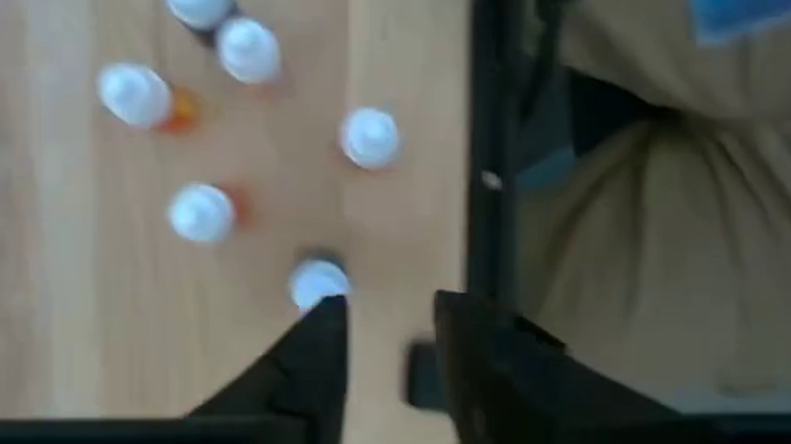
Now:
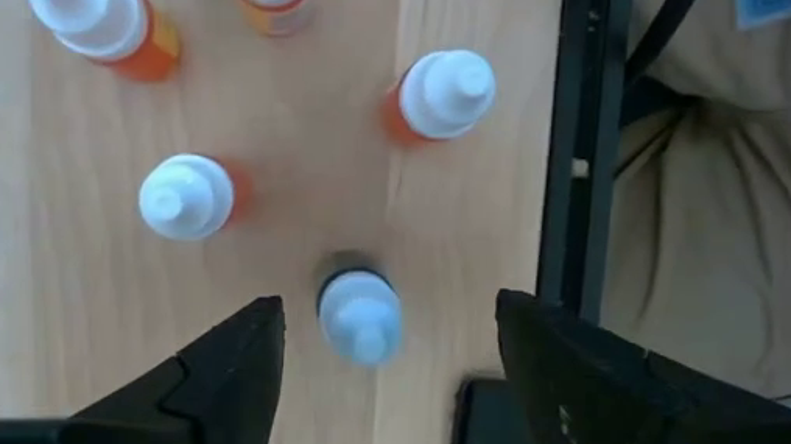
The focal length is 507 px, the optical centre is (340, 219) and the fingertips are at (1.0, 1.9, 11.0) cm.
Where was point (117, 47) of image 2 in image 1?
[154, 120]
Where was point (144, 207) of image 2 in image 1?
[174, 222]
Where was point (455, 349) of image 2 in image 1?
[404, 320]
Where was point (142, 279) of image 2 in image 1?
[174, 273]
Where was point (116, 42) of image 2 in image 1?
[153, 118]
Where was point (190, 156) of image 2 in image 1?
[203, 186]
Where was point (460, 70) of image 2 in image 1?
[374, 125]
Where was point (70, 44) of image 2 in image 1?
[125, 120]
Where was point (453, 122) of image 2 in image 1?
[378, 159]
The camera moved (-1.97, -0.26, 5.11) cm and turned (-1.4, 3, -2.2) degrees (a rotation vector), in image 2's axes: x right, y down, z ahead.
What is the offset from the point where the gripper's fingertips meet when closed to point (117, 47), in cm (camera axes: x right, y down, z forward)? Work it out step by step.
Same point in image 1: (154, 120)
Lens distortion: small
Corrected for the turn = (154, 120) rotated by (1.4, -3, 2.2) degrees = (126, 97)
Disparity in y = 97 − 47 = 50 px
Pixels from centre = 97 − 219 = -122 px
Depth = (focal length × move down − pixels from centre × move ahead) ÷ disparity = (507 × (-0.26) − (-122) × 5.11) ÷ 50 = (-131.82 − (-623.42)) ÷ 50 = 491.6 ÷ 50 = 9.8 cm
Right of the camera = (x − centre x) × depth ÷ focal length = (117 − 340) × 9.8 ÷ 507 = -4.3 cm
Down from the camera = (y − centre y) × depth ÷ focal length = (47 − 219) × 9.8 ÷ 507 = -3.3 cm
From the fingertips = (right, down, depth) − fingertips = (-4.3, -3.3, 9.8) − (1.0, 1.9, 11.0) = (-5.3, -5.2, -1.2) cm
Between the fingers? no
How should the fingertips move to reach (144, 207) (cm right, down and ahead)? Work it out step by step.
Same point in image 1: (174, 222)
Lens distortion: small
Corrected for the turn = (174, 222) rotated by (1.4, -3, 2.2) degrees = (144, 203)
Disparity in y = 203 − 207 = -4 px, too small to triangulate
Depth by eye ≈ 9.0 cm
Right of the camera = (x − centre x) × depth ÷ focal length = (144 − 340) × 9.0 ÷ 507 = -3.5 cm
Down from the camera = (y − centre y) × depth ÷ focal length = (207 − 219) × 9.0 ÷ 507 = -0.2 cm
From the fingertips = (right, down, depth) − fingertips = (-3.5, -0.2, 9.0) − (1.0, 1.9, 11.0) = (-4.5, -2.1, -2.0) cm
Between the fingers? no
